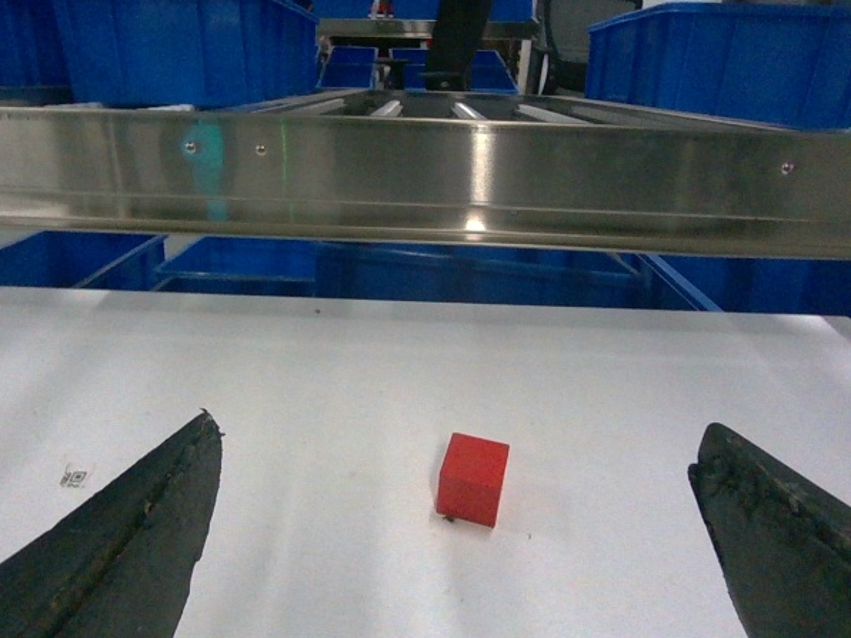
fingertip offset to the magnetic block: right: 2.8 cm, then down: 17.5 cm, then forward: 15.3 cm
